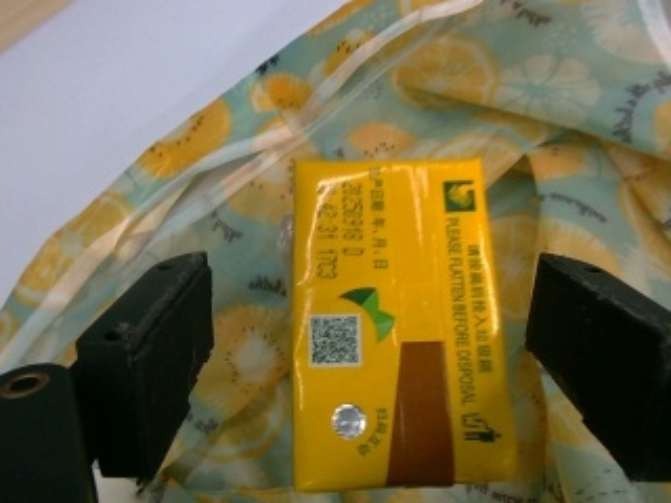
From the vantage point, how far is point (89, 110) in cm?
22.7

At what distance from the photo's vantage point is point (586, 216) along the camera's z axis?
0.160 m

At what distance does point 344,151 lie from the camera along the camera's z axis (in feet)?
0.663

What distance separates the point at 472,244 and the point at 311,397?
1.70 inches

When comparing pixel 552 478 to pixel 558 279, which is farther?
pixel 552 478

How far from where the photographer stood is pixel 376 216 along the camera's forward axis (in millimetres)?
92

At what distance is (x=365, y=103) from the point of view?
20.5cm

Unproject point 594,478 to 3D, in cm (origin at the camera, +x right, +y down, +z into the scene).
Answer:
(7.4, 6.5, 13.0)

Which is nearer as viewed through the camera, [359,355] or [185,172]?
[359,355]

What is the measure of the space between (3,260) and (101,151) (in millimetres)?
67

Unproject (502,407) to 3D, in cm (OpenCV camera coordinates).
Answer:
(3.0, 2.9, 8.3)

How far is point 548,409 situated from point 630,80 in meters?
0.121

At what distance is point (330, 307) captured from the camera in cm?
8.8

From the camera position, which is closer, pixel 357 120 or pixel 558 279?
pixel 558 279

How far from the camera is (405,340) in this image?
8.6cm

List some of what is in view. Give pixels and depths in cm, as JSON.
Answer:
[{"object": "yellow drink box", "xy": [397, 319], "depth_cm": 8.7}]

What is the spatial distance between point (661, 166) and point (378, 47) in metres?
0.113

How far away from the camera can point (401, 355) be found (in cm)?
8.6
